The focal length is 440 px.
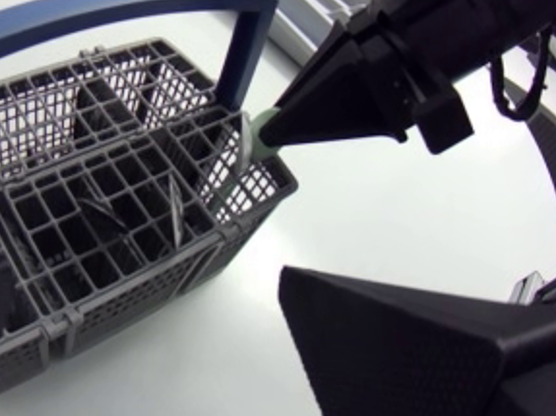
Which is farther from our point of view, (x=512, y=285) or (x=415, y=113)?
(x=512, y=285)

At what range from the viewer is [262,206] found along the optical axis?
0.246 metres

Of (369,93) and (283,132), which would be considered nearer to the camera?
(369,93)

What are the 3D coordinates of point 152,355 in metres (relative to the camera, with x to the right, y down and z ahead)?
(-0.084, 0.106, 0.291)

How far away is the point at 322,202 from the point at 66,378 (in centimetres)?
28.5

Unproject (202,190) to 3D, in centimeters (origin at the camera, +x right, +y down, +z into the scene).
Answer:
(-4.2, -1.0, 24.0)

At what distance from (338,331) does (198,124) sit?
0.200 meters

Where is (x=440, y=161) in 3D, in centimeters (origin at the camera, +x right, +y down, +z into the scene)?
(23.0, -5.8, 58.1)

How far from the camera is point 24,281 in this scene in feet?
0.543

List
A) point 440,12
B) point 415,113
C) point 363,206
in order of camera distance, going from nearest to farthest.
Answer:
point 415,113
point 440,12
point 363,206

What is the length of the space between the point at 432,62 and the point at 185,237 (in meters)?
0.153

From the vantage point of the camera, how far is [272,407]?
12.19 inches

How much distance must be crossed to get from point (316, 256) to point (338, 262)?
0.077ft

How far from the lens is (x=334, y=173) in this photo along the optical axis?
471 mm

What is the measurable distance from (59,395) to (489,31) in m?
0.330

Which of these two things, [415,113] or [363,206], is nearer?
[415,113]

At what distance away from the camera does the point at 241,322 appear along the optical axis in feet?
1.100

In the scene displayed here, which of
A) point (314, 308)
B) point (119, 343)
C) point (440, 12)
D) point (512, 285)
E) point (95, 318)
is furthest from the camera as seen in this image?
point (512, 285)

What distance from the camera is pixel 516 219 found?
60.3cm

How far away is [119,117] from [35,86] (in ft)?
0.187

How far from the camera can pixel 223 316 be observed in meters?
0.331

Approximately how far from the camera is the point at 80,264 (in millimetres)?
181

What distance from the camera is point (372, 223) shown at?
17.97 inches
